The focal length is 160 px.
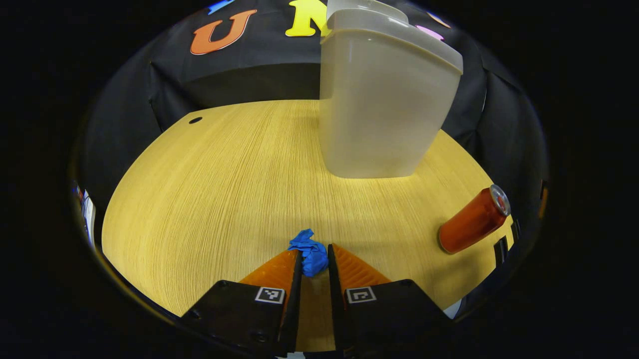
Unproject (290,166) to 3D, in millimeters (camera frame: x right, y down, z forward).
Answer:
(-48, -32, 279)

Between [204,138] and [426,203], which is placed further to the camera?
[204,138]

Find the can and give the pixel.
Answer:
(474, 219)

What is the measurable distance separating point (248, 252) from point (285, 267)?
10.0 cm

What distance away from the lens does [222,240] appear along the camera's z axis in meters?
0.171

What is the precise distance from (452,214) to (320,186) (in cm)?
25.9

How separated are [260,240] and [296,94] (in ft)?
2.165

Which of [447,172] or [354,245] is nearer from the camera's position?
[354,245]

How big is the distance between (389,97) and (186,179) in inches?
14.65

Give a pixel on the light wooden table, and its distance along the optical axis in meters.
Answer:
(224, 189), 0.231 meters

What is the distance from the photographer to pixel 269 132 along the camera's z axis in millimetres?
365

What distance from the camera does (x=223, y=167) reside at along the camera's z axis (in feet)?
0.877

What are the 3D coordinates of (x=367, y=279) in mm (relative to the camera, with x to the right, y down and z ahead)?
(28, 63, 73)

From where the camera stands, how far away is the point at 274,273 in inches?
3.22

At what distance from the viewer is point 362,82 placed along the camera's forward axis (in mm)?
142

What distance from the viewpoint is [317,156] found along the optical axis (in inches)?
12.03

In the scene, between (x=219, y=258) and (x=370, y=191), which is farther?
(x=370, y=191)

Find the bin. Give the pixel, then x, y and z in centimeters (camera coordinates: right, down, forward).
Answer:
[382, 104], at (7.9, -10.9, 16.4)

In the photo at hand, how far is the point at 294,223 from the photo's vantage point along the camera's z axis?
0.202m

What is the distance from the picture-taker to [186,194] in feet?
0.700
